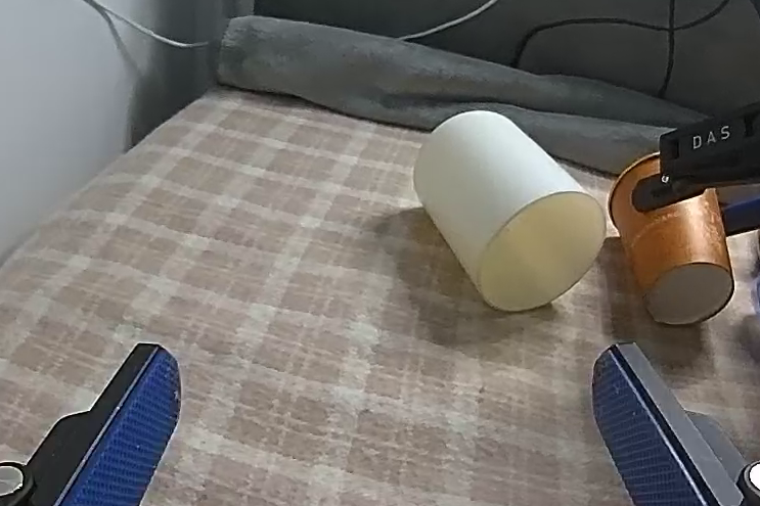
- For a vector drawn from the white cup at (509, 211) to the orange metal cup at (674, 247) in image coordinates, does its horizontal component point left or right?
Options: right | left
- right
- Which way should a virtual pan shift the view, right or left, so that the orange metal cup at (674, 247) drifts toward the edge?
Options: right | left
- left
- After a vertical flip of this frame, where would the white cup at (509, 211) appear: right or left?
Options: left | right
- right
